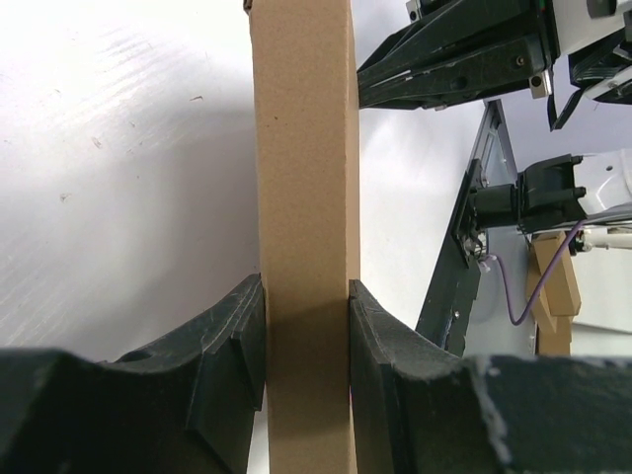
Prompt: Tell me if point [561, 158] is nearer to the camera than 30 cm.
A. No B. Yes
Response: A. No

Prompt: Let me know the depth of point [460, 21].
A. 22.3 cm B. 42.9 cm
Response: A. 22.3 cm

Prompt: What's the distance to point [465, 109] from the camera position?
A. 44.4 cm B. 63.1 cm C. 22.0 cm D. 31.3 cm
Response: B. 63.1 cm

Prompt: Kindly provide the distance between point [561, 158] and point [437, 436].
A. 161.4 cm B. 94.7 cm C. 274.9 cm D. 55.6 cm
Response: D. 55.6 cm

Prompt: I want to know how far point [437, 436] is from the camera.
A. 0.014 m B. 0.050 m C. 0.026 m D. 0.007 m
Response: B. 0.050 m

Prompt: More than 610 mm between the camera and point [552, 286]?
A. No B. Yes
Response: B. Yes

